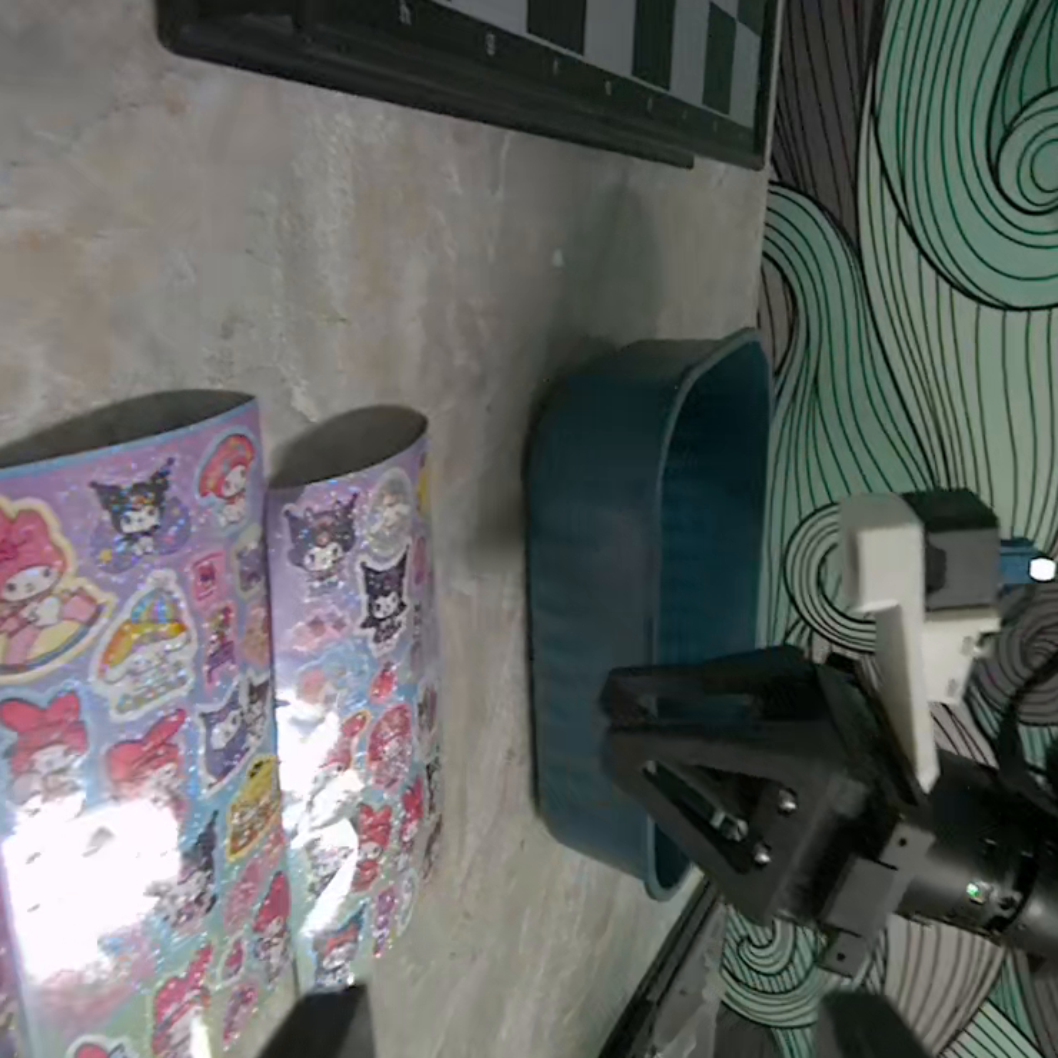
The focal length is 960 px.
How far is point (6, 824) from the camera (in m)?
0.21
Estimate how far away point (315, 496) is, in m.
0.29
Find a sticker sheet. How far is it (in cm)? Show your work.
Position in the image: (349, 561)
Edges: (348, 474), (368, 964)
Apparent span = √((368 − 348)² + (964 − 474)²) = 490 px
Actual span ≈ 17.0 cm
Distance = focal length × actual span ÷ apparent span = 960 × 17.0 ÷ 490 = 33.3 cm
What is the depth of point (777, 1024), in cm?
87.2
